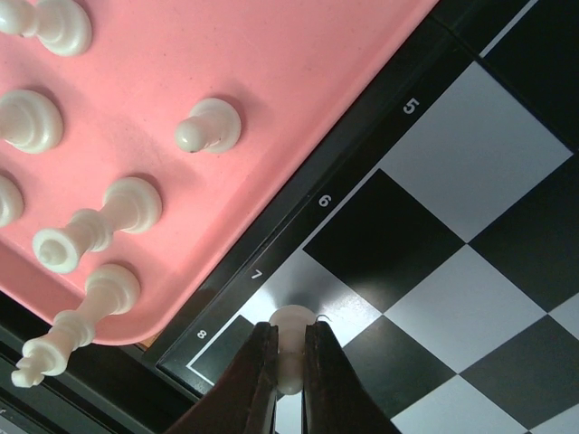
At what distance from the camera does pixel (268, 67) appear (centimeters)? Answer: about 9.8 centimetres
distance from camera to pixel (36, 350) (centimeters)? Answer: about 9.8 centimetres
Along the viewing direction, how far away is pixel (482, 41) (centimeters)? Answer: about 7.8 centimetres
